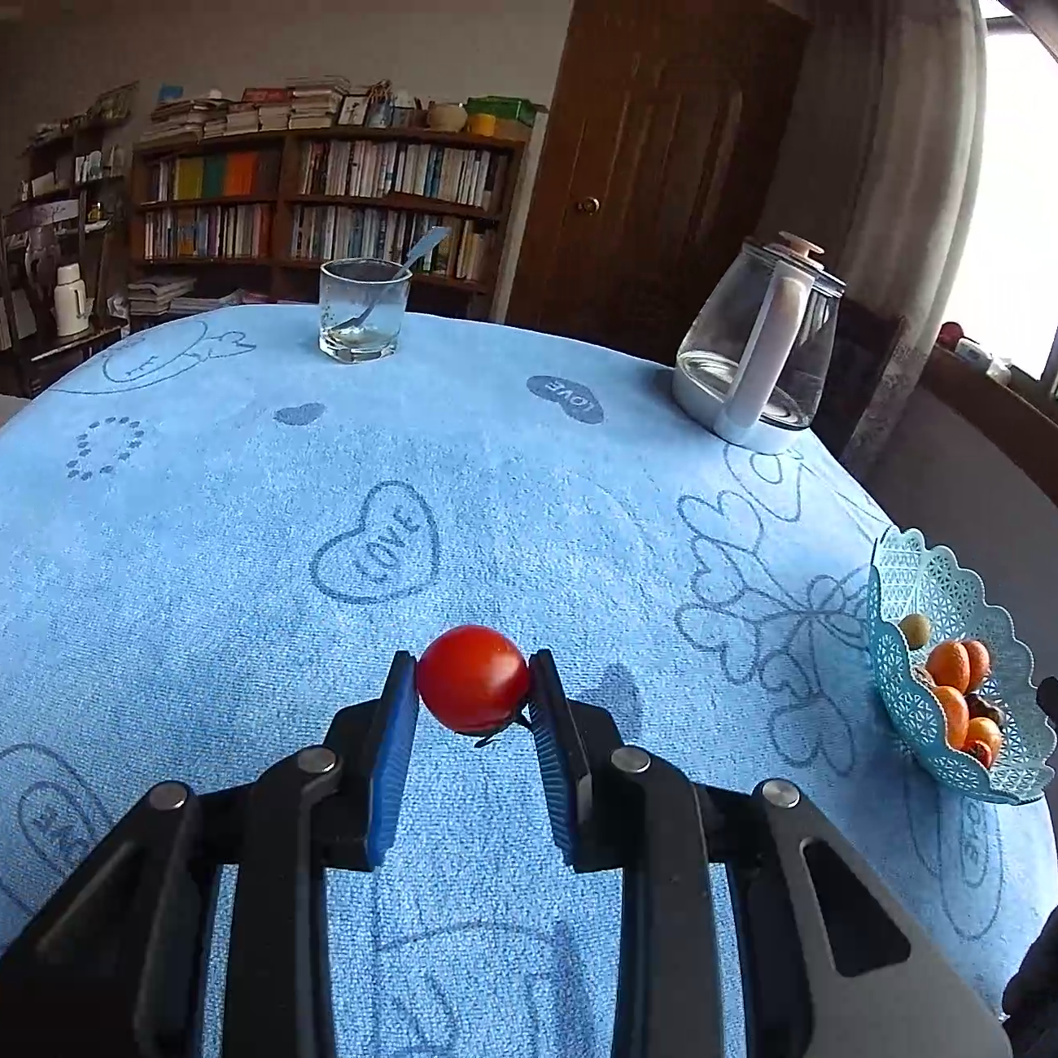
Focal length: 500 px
If the red tomato seen at (471, 678) stays put, does the blue towelling cloth seen at (233, 570) need a nudge closer to the camera or farther from the camera to meet it?
A: farther
B: closer
Answer: B
Would you say the red tomato seen at (471, 678) is narrower than 60 mm?
A: No
B: Yes
Answer: B
Using the blue towelling cloth seen at (233, 570) as the anchor, say whether the red tomato seen at (471, 678) is right or left of it in the image.
A: left
B: right
Answer: B
